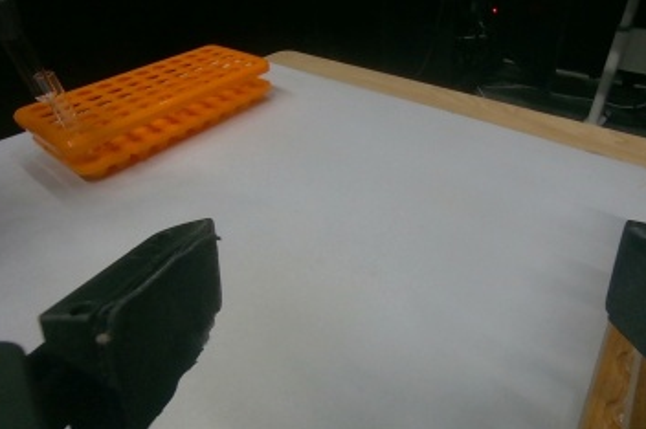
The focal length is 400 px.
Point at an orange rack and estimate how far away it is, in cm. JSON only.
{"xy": [147, 107], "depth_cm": 39.7}
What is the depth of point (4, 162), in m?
0.419
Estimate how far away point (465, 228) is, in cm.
31.1
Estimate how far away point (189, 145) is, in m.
0.427
